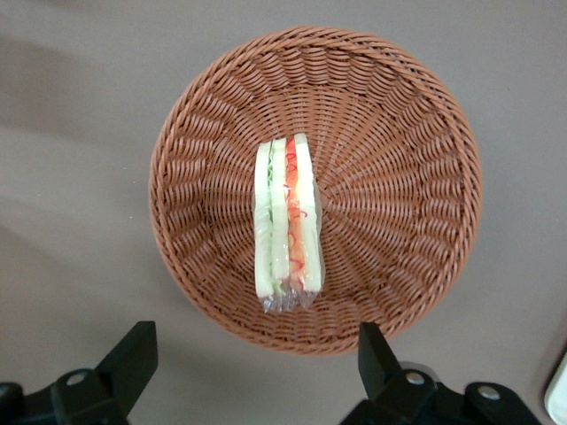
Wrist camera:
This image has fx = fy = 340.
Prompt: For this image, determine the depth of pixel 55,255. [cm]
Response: Approx. 38.6 cm

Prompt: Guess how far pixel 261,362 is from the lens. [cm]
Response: Approx. 39.8 cm

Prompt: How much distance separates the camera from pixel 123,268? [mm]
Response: Approx. 385 mm

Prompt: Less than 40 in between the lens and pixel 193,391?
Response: Yes

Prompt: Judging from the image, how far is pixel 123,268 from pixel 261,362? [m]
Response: Approx. 0.191 m

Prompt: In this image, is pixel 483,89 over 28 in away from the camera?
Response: No

